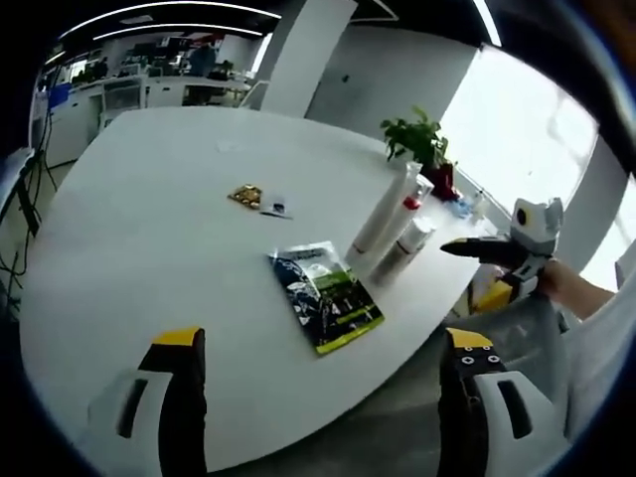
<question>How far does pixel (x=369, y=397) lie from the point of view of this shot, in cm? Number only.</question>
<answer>19.8</answer>
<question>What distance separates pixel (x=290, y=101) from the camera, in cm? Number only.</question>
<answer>248.6</answer>
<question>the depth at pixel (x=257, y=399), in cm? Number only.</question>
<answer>15.1</answer>
